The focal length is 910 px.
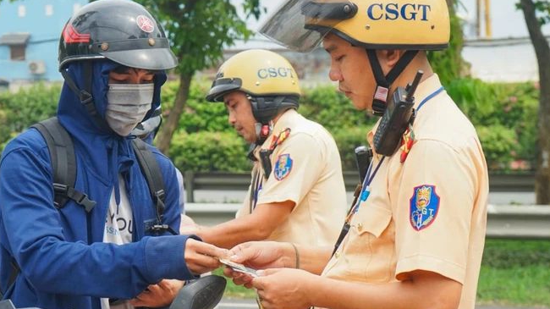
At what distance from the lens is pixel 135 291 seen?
2.25 metres

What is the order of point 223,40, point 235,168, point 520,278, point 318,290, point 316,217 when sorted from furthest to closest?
point 235,168
point 223,40
point 520,278
point 316,217
point 318,290

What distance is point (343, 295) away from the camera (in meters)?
2.16

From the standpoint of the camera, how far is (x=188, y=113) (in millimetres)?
18317

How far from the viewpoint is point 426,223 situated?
206 cm

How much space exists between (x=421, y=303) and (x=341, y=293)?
0.19m

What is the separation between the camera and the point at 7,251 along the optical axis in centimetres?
239

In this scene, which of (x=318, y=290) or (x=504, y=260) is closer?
(x=318, y=290)

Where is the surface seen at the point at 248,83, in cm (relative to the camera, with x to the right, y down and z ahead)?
(-13, -35, 457)

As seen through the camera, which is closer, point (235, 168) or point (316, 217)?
point (316, 217)

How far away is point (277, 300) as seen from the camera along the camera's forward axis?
2215mm

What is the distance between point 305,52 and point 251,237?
4.46ft

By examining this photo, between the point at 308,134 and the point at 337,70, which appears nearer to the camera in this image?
the point at 337,70

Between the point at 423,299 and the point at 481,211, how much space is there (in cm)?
28

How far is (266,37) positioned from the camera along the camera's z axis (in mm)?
2718

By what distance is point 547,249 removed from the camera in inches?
387

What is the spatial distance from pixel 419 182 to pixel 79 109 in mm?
1016

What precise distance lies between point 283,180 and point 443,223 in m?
1.99

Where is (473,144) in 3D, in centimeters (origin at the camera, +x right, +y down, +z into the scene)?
(46, -2, 217)

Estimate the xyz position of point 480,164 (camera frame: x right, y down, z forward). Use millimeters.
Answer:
(481, 24, 2171)

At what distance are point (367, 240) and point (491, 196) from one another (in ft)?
47.8

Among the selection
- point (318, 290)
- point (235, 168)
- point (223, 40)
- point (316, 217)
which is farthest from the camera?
point (235, 168)

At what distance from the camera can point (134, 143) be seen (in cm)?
277
